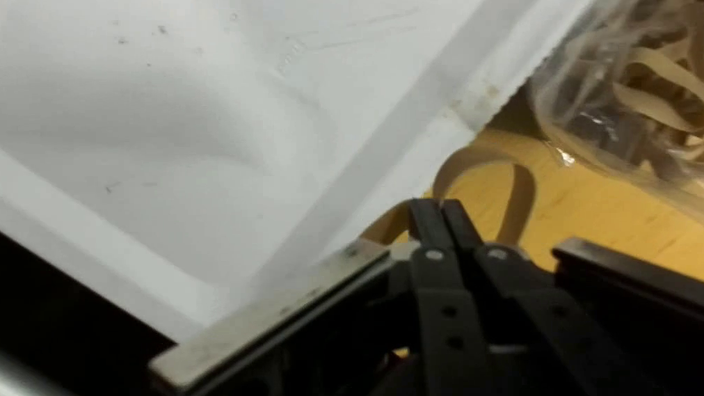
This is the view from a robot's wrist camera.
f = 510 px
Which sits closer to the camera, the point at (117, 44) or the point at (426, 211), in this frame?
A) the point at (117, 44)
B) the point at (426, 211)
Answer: B) the point at (426, 211)
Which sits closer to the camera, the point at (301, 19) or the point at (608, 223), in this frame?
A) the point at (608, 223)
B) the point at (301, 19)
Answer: B) the point at (301, 19)
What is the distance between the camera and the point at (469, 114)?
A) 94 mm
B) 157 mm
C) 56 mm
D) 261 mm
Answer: D) 261 mm
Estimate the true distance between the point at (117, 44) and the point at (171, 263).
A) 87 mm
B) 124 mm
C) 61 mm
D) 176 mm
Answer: B) 124 mm
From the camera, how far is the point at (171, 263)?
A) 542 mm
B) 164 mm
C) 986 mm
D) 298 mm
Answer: D) 298 mm
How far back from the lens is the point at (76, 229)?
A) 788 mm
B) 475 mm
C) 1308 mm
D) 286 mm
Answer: D) 286 mm
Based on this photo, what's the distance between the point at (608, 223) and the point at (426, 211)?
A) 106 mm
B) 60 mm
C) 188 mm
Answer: C) 188 mm
